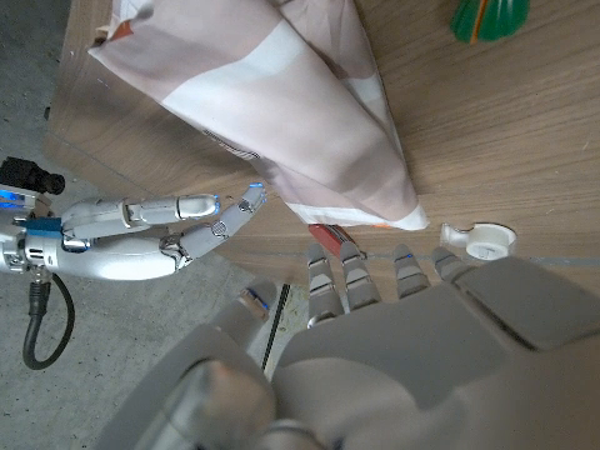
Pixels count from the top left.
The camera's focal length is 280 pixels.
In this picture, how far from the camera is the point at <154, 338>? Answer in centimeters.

88.8

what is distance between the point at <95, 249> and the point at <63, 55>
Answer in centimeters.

24.1

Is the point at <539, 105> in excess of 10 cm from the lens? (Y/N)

Y.

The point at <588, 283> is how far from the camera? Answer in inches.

12.5

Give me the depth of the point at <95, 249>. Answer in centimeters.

24.4

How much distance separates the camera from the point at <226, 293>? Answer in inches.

40.2

